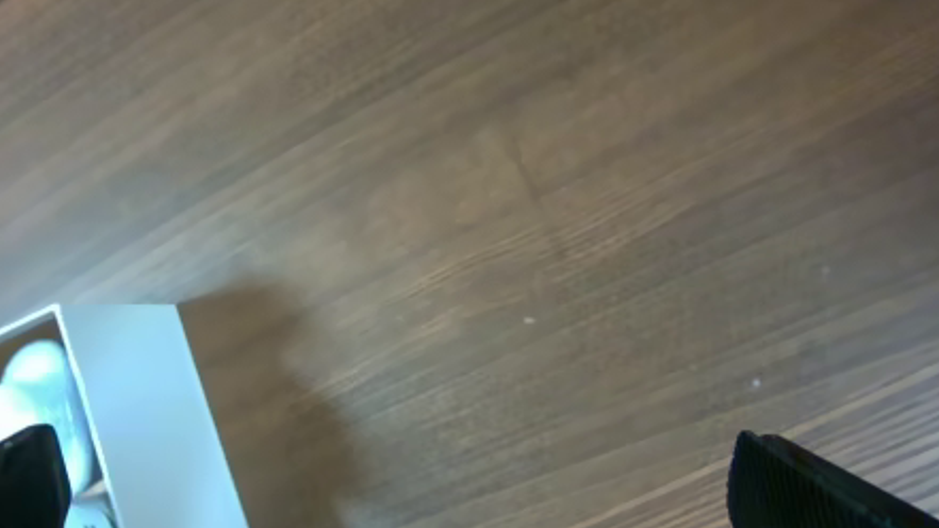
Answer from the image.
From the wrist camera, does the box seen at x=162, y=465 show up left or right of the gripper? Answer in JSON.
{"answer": "left"}
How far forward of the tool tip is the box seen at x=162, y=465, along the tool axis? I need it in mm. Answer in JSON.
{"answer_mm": 209}
